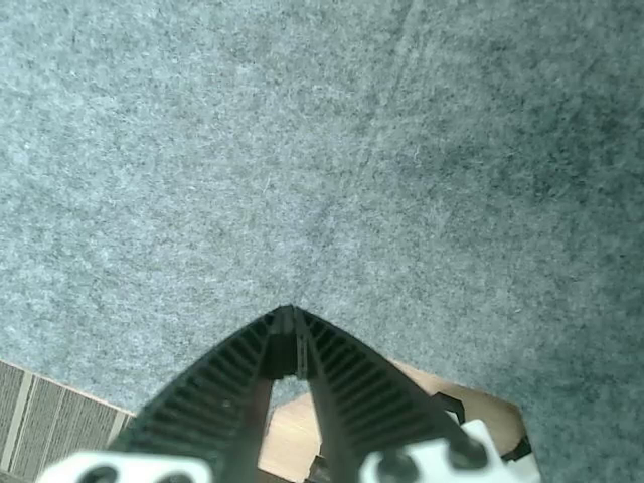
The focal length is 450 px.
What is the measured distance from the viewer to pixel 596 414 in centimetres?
22.6

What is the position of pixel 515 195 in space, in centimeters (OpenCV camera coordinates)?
(8.9, -2.1, 20.8)

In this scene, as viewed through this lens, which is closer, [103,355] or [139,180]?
[139,180]

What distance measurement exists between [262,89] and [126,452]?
167 millimetres

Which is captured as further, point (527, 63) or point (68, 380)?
point (68, 380)

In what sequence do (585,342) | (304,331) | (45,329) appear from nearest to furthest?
(304,331) → (585,342) → (45,329)

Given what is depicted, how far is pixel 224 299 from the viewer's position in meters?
0.23

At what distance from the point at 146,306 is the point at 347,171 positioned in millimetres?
127

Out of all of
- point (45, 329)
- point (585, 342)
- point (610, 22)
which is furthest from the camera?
point (45, 329)

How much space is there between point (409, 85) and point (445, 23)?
28mm

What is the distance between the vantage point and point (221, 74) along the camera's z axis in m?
0.21

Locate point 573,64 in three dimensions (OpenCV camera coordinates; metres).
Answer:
(0.108, -0.076, 0.194)

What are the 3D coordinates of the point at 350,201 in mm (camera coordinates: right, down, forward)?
(14, -19, 215)

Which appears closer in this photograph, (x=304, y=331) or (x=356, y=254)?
(x=304, y=331)

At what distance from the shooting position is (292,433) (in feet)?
0.82

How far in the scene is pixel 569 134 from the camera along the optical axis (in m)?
0.20

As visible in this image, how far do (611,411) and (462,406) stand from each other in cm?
7.2

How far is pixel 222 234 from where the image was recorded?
0.23m

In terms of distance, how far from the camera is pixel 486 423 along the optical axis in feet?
0.78

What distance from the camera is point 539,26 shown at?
0.19 m

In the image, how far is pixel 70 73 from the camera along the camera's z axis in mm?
214

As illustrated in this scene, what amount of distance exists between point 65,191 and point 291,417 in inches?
6.52

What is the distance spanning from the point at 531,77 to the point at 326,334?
0.15 m
